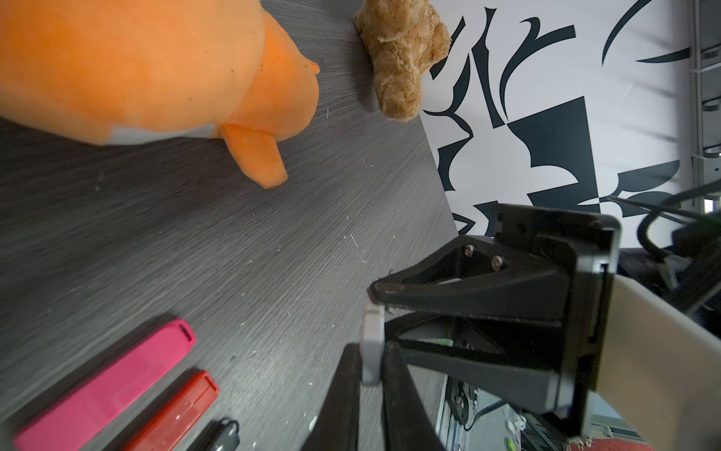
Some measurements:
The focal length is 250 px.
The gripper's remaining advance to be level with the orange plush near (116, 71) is 2.2 cm.
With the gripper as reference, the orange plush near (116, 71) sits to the left.
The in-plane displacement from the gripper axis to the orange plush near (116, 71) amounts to 7.4 cm left and 9.0 cm up.
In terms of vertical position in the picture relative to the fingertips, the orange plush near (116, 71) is further up.
